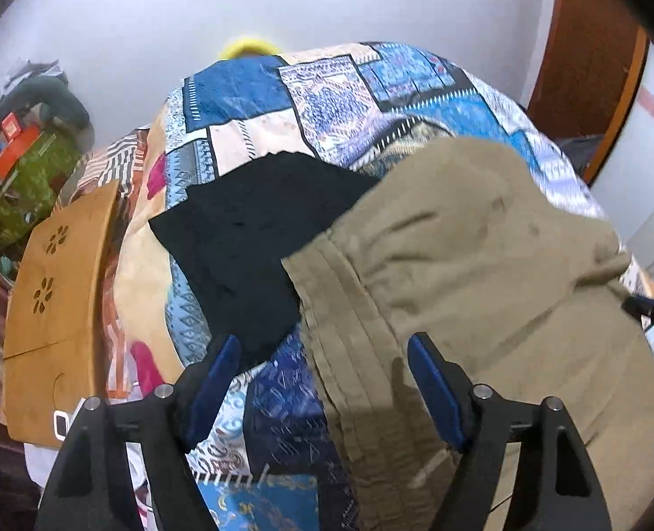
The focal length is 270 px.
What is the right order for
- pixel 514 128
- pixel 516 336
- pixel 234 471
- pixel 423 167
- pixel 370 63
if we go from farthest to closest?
pixel 370 63
pixel 514 128
pixel 423 167
pixel 234 471
pixel 516 336

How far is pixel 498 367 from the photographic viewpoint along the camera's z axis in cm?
11.9

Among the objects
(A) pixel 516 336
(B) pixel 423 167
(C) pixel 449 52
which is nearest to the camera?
(A) pixel 516 336

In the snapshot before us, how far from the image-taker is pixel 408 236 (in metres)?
0.194

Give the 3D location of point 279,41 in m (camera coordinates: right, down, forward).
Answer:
(-0.217, -1.042, 0.933)

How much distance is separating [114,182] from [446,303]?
0.634m

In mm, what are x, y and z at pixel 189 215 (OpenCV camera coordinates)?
(-183, -67, 324)

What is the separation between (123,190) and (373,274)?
63.3 centimetres

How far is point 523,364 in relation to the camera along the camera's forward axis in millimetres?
114

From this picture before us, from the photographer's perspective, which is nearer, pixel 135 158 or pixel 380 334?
pixel 380 334

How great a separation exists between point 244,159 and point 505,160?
383 millimetres

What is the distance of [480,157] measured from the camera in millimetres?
243

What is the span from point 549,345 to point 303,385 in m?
0.170

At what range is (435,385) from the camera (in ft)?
0.258

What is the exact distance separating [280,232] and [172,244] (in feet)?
0.475

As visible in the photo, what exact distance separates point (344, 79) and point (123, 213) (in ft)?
1.836

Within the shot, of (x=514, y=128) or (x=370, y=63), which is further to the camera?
(x=370, y=63)

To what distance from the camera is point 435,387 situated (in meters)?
0.078

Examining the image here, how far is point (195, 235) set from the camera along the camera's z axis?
312 mm

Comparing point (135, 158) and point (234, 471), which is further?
point (135, 158)

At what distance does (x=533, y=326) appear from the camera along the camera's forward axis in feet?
0.416

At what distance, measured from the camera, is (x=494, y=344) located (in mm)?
128

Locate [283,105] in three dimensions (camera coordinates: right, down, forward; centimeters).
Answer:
(-8.1, -29.9, 44.2)
